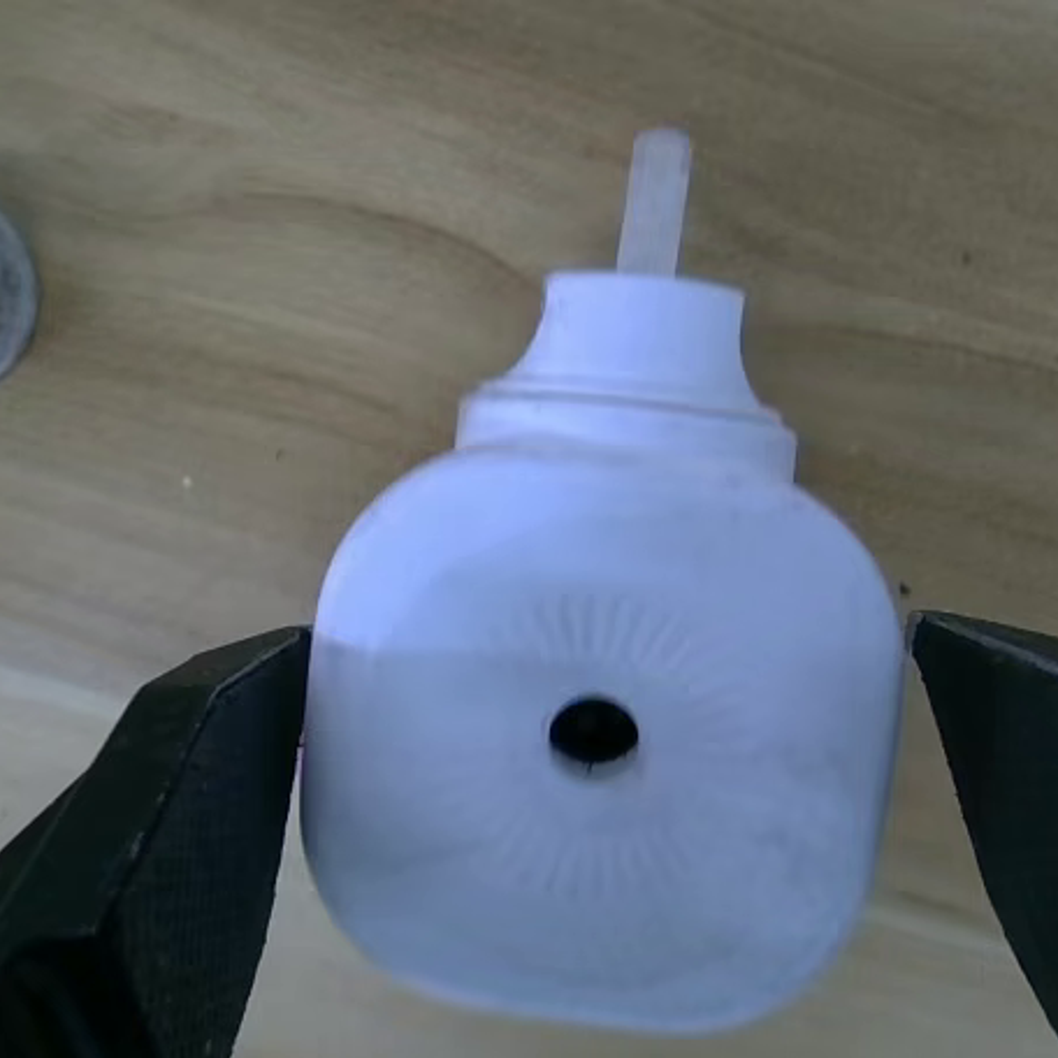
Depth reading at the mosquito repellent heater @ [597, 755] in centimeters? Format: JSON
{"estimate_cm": 9}
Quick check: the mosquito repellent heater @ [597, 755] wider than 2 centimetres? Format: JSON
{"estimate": true}
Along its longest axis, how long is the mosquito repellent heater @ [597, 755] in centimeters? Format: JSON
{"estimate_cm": 10}
